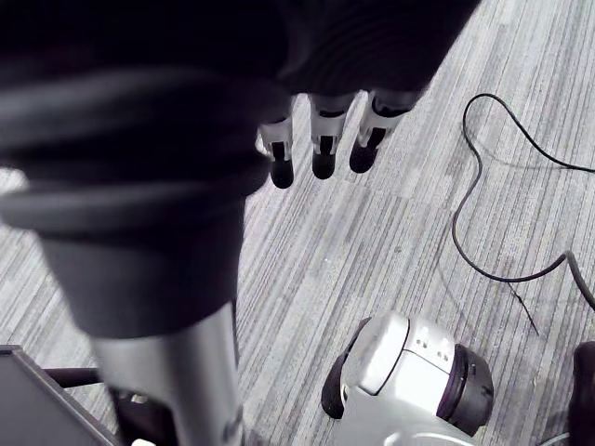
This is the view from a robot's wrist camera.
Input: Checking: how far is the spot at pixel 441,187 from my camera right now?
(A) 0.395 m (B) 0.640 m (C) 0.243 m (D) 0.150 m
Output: B
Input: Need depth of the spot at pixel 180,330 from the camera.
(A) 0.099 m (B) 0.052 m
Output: A
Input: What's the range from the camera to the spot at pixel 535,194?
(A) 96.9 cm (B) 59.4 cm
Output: B
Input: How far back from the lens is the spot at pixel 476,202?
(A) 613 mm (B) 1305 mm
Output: A
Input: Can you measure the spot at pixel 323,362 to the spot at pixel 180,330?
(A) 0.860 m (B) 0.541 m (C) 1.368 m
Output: B
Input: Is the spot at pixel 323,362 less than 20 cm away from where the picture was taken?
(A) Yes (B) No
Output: B
